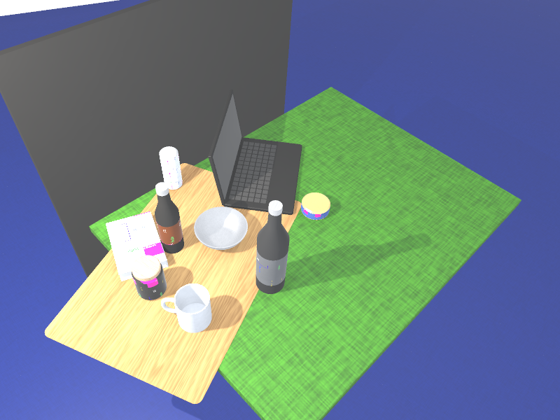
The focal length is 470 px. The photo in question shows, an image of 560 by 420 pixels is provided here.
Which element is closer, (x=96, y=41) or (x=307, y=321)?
(x=307, y=321)

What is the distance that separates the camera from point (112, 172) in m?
1.599

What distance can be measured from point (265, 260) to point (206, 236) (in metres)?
0.274

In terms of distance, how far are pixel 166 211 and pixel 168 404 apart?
3.046ft

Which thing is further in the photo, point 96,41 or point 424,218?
point 424,218

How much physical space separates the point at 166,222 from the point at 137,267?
0.132m

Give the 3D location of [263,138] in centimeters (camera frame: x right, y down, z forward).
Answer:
(-5.6, -24.3, 159.9)

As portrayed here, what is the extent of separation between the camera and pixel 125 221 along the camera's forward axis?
1291mm

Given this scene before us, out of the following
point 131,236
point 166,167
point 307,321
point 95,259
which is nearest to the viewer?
point 307,321

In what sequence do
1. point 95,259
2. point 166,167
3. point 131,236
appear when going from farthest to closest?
point 95,259 → point 166,167 → point 131,236

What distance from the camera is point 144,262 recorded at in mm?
1122

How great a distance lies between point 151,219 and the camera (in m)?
1.301

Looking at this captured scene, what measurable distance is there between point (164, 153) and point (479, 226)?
95.0 centimetres

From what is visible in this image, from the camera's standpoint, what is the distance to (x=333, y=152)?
1.572 metres

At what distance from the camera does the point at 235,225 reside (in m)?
1.326

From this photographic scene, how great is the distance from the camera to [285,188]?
143.3 centimetres

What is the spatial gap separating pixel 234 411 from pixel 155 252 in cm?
81.8

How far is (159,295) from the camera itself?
1.165 meters

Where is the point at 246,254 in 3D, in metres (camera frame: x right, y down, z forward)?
(-0.091, 0.122, 1.279)

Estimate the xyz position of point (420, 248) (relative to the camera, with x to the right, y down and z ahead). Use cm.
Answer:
(39.8, 11.0, 132.5)

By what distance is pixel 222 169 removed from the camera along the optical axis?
1344 mm

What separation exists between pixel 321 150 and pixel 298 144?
8.1 centimetres
